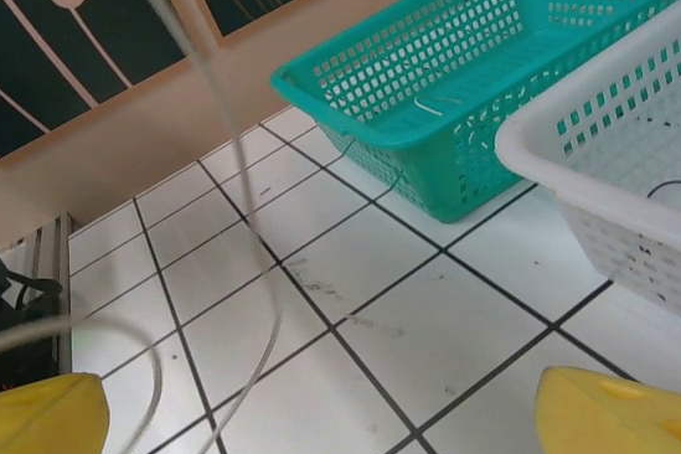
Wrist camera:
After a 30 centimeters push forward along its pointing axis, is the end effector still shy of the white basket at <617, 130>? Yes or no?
No
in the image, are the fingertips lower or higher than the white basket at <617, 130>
Lower
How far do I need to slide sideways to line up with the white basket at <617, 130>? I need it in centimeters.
17.9 right
